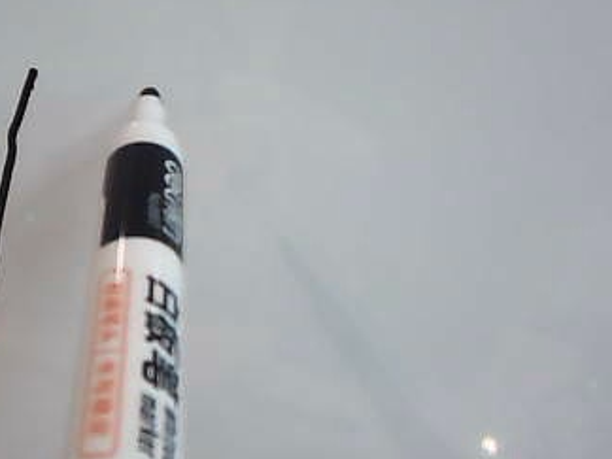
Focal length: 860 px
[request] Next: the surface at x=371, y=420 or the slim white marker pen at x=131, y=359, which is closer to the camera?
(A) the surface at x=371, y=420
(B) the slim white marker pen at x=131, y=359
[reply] B
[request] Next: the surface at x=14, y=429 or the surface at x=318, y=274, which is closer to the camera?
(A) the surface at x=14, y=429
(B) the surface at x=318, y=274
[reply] B
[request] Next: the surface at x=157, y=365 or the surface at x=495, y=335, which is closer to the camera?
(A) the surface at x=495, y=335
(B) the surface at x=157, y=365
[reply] B
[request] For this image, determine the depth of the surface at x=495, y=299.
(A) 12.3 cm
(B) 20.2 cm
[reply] B
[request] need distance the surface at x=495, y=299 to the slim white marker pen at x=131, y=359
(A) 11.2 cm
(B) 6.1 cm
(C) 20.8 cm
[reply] A
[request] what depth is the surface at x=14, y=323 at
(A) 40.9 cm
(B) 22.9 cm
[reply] B
